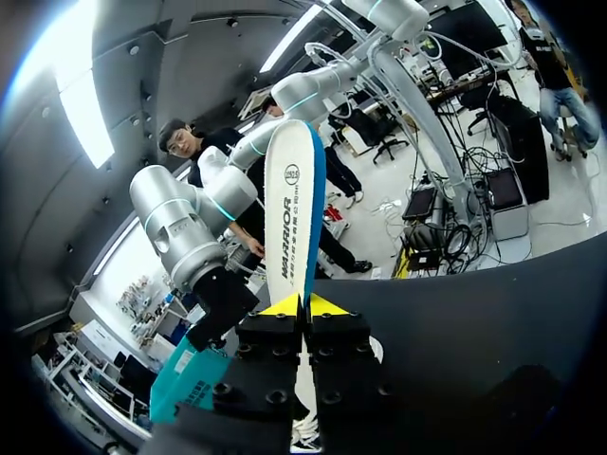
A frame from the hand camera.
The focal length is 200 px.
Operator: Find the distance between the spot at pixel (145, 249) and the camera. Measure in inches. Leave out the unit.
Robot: 125.4
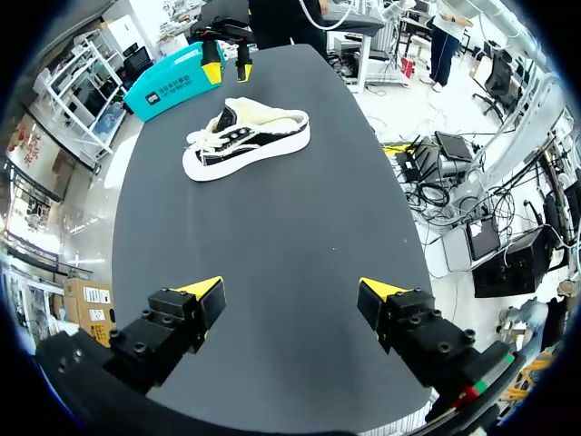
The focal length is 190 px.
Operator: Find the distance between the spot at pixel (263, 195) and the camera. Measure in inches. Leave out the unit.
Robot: 13.0
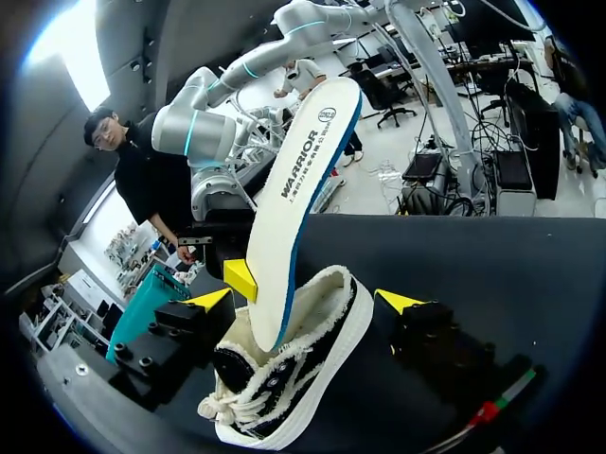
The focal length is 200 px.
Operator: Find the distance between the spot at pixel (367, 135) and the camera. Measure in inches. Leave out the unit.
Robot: 109.4
